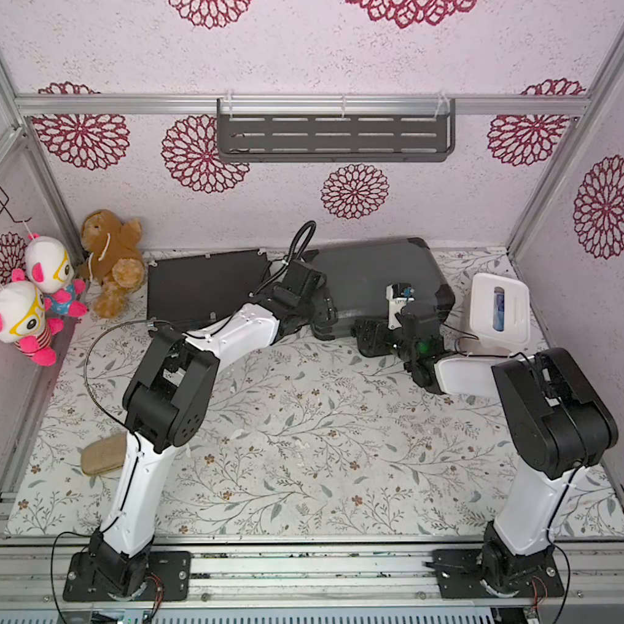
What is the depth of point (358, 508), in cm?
83.0
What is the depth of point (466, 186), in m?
1.136
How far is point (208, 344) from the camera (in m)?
0.603
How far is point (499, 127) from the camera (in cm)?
101.2
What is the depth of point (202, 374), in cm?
55.7
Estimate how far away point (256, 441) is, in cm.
91.1
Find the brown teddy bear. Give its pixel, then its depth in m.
(112, 245), 1.118 m
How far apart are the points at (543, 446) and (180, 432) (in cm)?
41.7
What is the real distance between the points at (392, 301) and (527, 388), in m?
0.405
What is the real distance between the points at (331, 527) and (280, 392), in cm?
27.6
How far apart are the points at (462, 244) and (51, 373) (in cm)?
111.0
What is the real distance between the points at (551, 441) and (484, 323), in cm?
52.3
